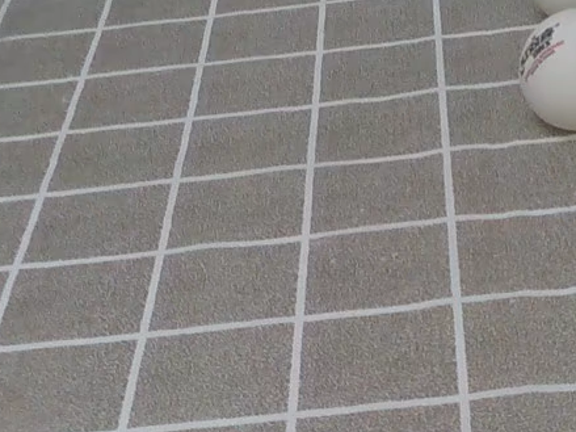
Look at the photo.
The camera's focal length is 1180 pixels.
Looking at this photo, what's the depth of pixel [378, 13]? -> 49.5 cm
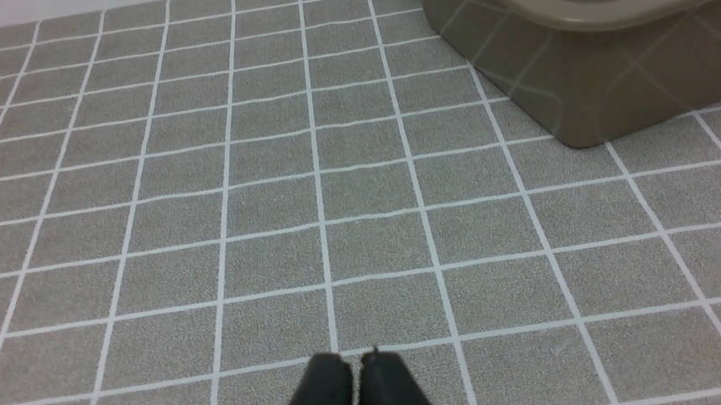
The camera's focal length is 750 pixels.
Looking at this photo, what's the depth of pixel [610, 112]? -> 35.2 cm
